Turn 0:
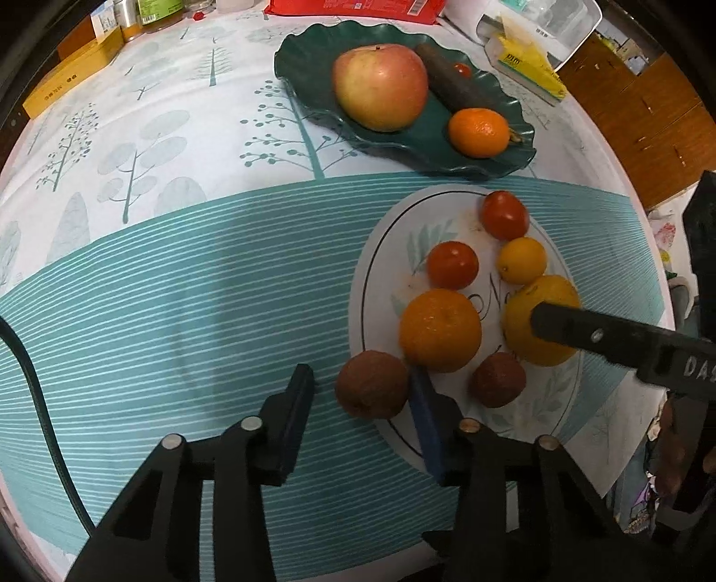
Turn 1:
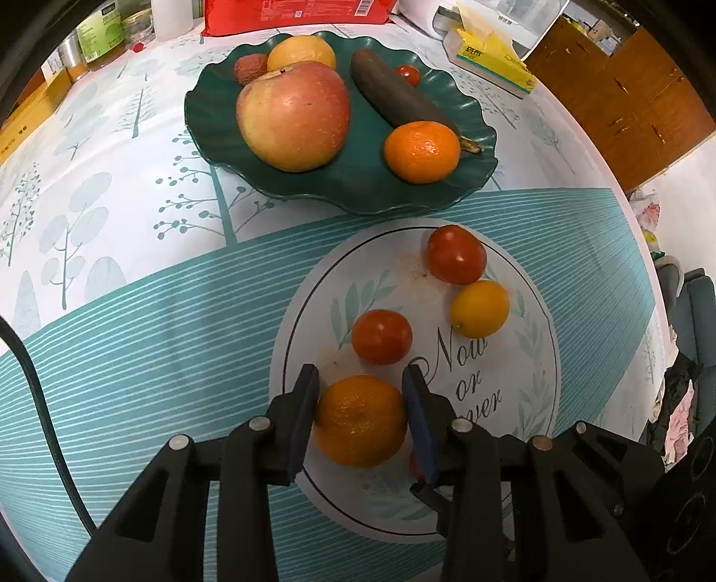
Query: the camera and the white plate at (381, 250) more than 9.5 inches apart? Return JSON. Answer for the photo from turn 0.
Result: {"result": false}
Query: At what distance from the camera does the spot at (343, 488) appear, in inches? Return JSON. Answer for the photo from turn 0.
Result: {"result_in": 4.6}
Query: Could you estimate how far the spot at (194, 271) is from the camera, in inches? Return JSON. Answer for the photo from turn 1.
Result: {"result_in": 5.0}
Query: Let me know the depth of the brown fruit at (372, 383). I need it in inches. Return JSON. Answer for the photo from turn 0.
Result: {"result_in": 4.1}
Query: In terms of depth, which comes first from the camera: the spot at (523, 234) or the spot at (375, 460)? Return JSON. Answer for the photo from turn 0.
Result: {"result": "spot at (375, 460)"}
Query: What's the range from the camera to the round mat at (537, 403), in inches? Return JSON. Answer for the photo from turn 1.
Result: {"result_in": 6.1}
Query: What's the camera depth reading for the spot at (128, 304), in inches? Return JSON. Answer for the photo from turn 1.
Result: {"result_in": 4.4}
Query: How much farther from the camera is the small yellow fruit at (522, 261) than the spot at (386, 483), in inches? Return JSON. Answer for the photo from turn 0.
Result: {"result_in": 0.8}
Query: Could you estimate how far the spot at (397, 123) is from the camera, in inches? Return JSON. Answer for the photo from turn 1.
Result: {"result_in": 6.4}
